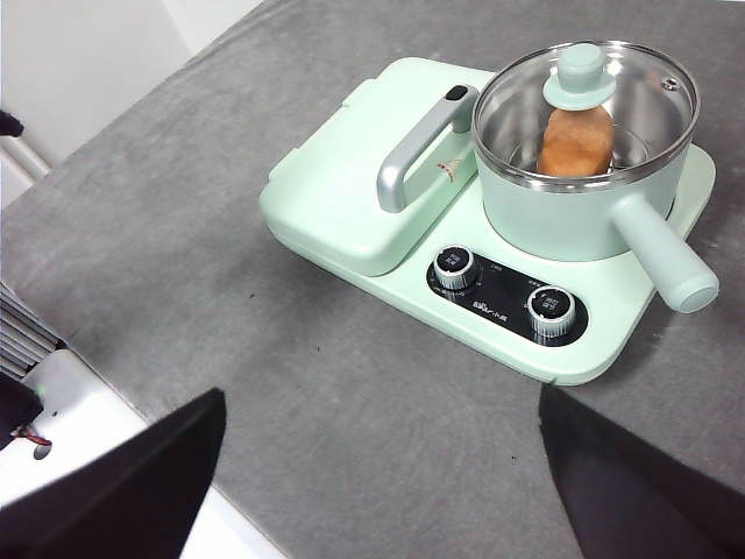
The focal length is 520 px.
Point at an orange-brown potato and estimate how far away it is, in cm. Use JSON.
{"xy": [577, 136], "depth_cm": 38.2}
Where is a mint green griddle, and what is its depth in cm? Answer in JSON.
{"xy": [321, 210], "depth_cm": 47.7}
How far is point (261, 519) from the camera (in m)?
0.416
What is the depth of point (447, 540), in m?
0.374
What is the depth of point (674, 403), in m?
0.389
